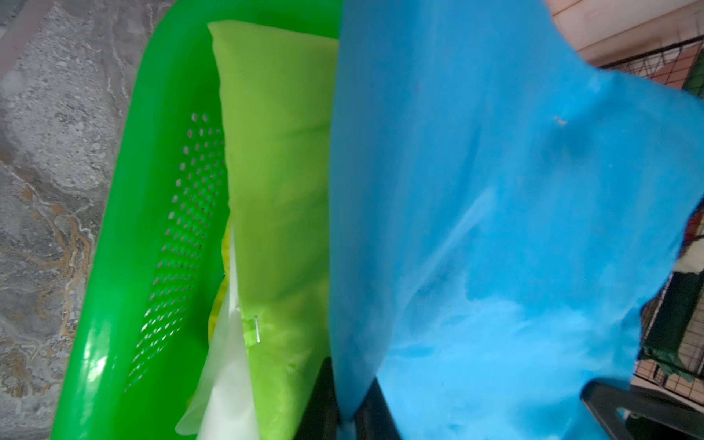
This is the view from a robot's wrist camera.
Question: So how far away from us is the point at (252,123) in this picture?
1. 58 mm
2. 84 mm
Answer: 2. 84 mm

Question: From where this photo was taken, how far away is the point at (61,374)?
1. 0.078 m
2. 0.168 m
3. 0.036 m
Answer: 2. 0.168 m

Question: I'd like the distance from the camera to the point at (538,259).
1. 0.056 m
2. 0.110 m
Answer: 2. 0.110 m

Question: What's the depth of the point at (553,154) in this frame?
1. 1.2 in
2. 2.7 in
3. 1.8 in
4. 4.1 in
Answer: 4. 4.1 in

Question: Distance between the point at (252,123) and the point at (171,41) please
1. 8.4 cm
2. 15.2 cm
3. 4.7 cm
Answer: 3. 4.7 cm

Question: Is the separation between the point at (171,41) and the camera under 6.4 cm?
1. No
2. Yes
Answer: 1. No

